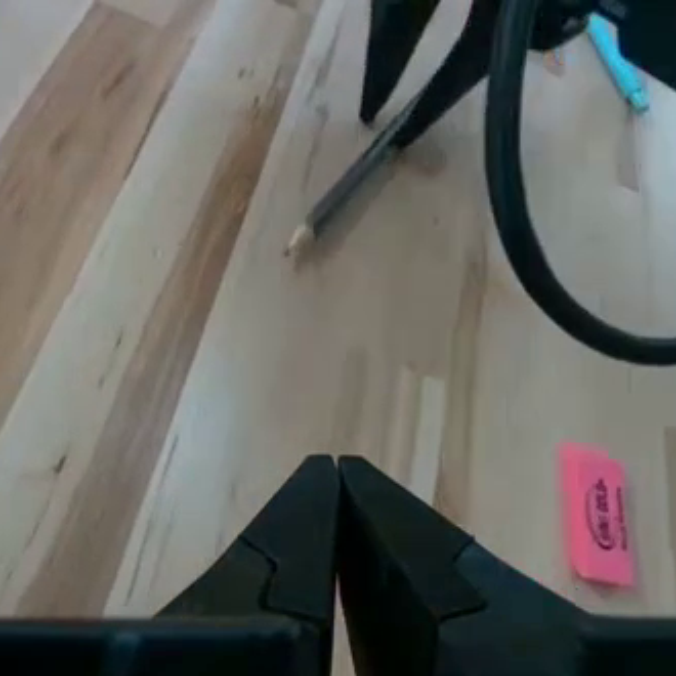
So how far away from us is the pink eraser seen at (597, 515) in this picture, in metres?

In this image, the depth of the pink eraser seen at (597, 515) is roughly 0.226 m.

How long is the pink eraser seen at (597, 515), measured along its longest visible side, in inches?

The estimate for the length of the pink eraser seen at (597, 515) is 1.9 in.

